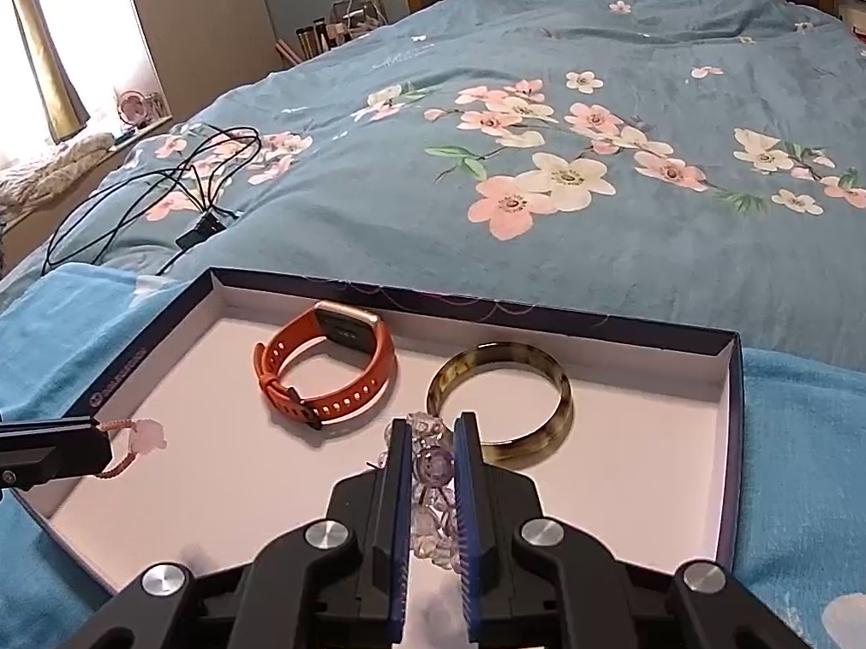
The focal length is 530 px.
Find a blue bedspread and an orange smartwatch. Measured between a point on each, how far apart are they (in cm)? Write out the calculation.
Blue bedspread: at (661, 139), depth ≈ 60.6 cm
Orange smartwatch: at (356, 328), depth ≈ 25.5 cm
Offset across the image ≈ 40.3 cm
Depth offset = 60.6 − 25.5 = 35.1 cm
Total distance = √(offset across the image² + depth offset²) = √(40.3² + 35.1²) = 53.4 cm
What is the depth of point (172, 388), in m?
0.275
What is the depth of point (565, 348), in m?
0.227
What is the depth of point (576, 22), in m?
1.093
